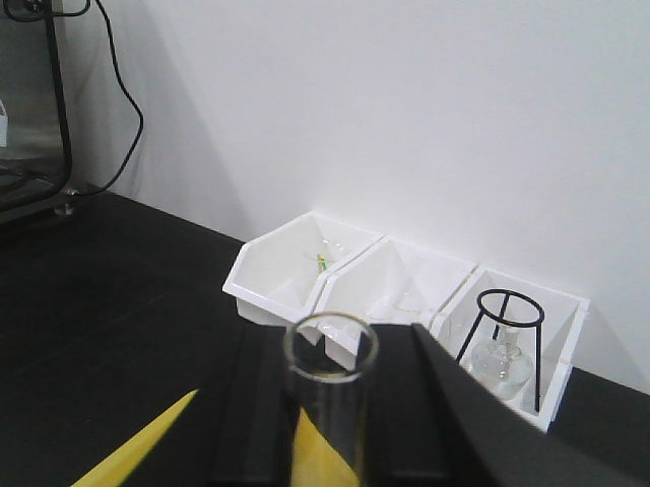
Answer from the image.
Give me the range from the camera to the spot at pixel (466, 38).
Measured from the camera, the spot at pixel (466, 38) is 680 millimeters away.
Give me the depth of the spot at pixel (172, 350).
The spot at pixel (172, 350) appears at a camera distance of 713 millimeters.
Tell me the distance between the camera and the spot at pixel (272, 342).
The spot at pixel (272, 342) sits 114 millimeters from the camera.
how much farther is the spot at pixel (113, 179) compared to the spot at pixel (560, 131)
The range offset of the spot at pixel (113, 179) beyond the spot at pixel (560, 131) is 518 millimeters.
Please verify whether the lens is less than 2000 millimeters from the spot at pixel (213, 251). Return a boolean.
true
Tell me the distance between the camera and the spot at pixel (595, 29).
The spot at pixel (595, 29) is at a depth of 599 millimeters.
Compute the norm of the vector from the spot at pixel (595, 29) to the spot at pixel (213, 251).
Going straight from the spot at pixel (595, 29) to the spot at pixel (213, 251) covers 726 millimeters.
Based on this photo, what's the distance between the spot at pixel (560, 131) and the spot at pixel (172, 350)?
From the spot at pixel (560, 131) to the spot at pixel (172, 350) it is 602 millimeters.
